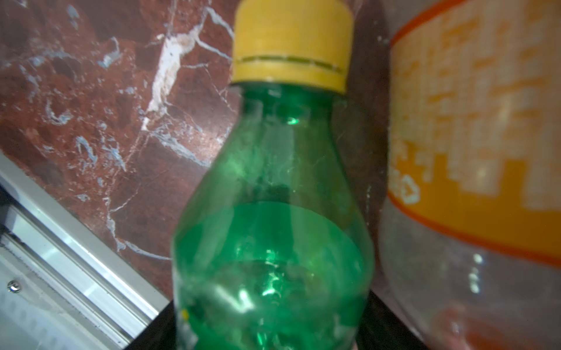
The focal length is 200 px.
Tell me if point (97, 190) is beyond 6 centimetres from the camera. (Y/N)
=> Y
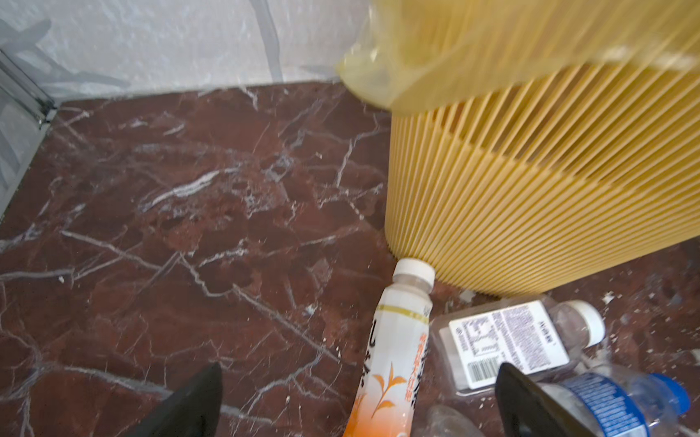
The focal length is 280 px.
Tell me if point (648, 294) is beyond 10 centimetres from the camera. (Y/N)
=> Y
